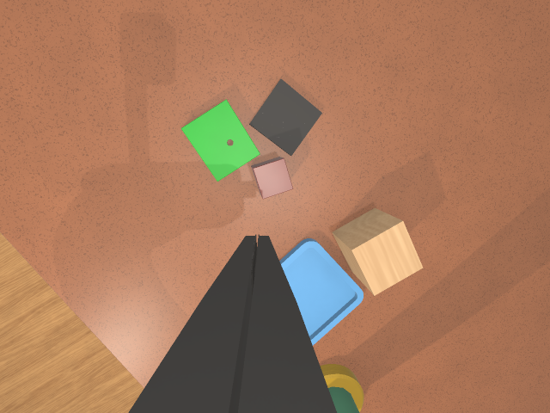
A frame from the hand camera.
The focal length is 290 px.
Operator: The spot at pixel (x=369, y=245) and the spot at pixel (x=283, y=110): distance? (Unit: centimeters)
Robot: 16.0
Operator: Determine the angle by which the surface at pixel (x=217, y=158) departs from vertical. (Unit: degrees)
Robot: 90
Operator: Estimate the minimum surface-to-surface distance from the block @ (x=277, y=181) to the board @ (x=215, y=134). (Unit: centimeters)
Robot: 0.6
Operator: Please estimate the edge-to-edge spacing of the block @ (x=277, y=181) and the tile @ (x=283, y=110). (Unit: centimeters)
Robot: 0.8
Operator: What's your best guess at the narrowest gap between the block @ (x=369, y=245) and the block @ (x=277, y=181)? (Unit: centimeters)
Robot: 7.8
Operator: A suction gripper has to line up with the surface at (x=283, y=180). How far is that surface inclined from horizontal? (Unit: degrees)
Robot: 0
